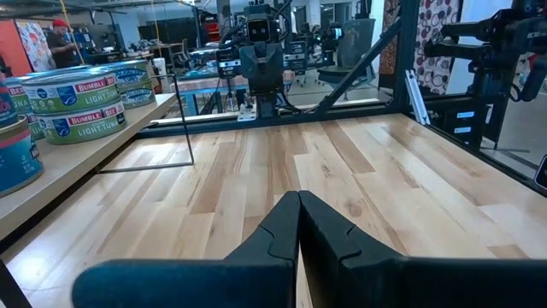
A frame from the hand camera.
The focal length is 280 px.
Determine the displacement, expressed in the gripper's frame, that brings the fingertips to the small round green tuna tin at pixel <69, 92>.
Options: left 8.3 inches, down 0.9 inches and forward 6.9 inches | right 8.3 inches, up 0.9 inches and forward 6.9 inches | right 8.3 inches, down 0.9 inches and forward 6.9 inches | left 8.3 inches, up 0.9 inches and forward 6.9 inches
left 8.3 inches, up 0.9 inches and forward 6.9 inches
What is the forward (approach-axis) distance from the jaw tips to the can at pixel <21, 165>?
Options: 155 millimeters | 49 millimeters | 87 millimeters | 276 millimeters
87 millimeters
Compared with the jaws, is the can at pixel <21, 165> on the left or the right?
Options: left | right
left
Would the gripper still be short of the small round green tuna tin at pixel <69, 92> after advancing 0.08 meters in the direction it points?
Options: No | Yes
Yes
